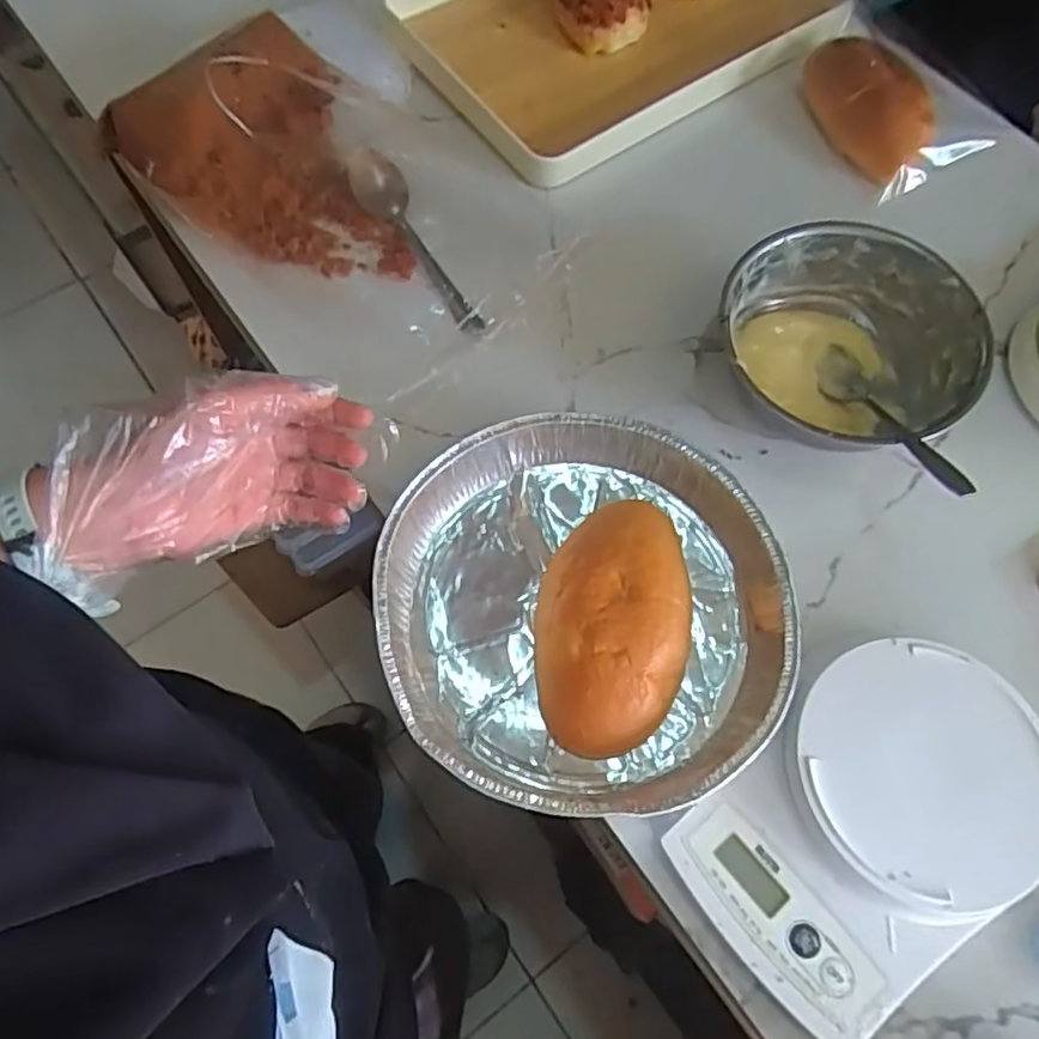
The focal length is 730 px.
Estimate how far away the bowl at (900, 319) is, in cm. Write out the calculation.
Endpoints: (723, 333), (993, 333)
Real size ≈ 17.3 cm
Size in the image = 993 − 723 = 270 px
Distance = focal length × real size / size in the image = 730 × 17.3 / 270 = 46.8 cm
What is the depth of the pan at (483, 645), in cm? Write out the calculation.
Endpoints: (371, 607), (797, 607)
Real size ≈ 23.8 cm
Size in the image = 797 − 371 = 426 px
Distance = focal length × real size / size in the image = 730 × 23.8 / 426 = 40.8 cm
